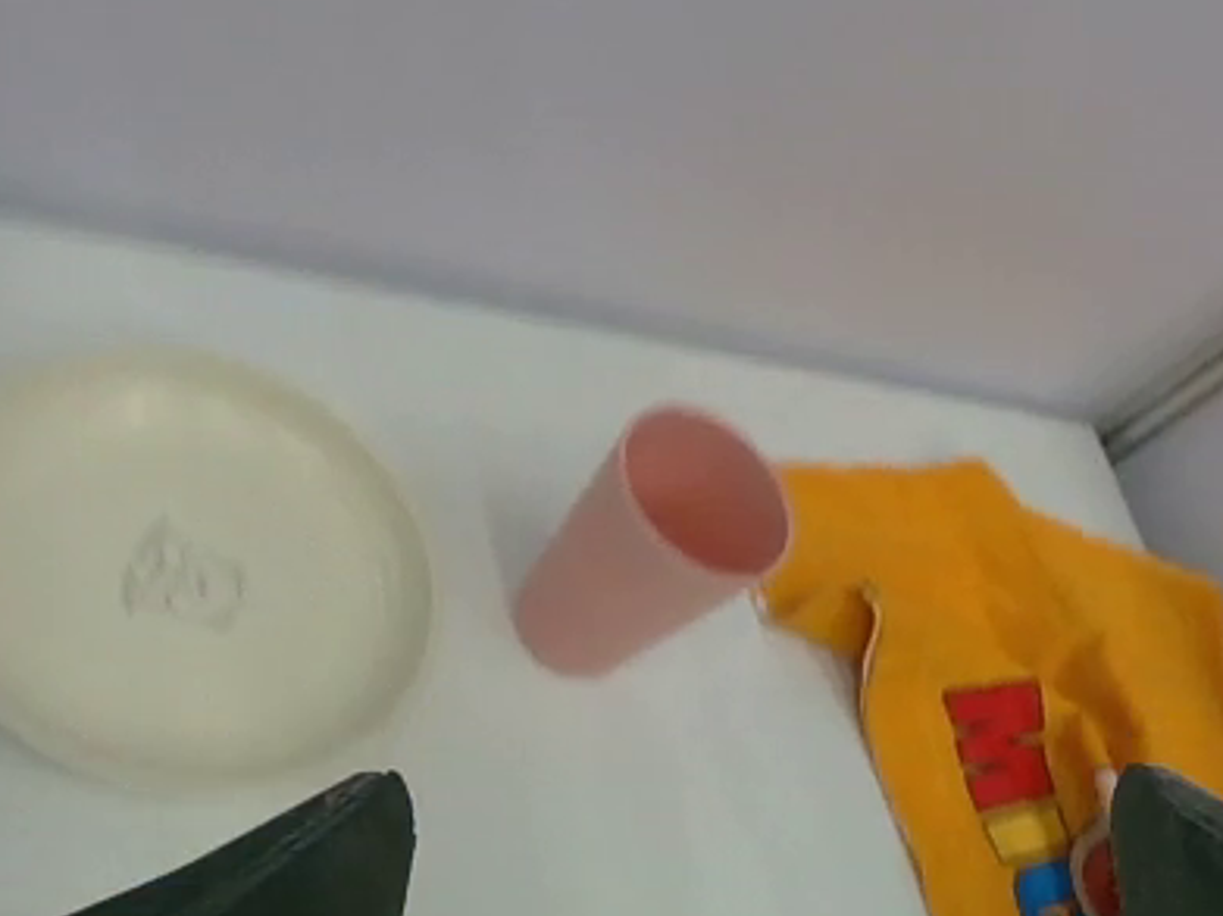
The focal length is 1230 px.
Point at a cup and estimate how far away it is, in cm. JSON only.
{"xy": [611, 583], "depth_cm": 52.2}
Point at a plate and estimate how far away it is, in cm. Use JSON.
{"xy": [164, 567], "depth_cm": 49.6}
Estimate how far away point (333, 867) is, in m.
0.123
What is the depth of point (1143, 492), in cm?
103.4
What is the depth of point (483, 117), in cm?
56.0
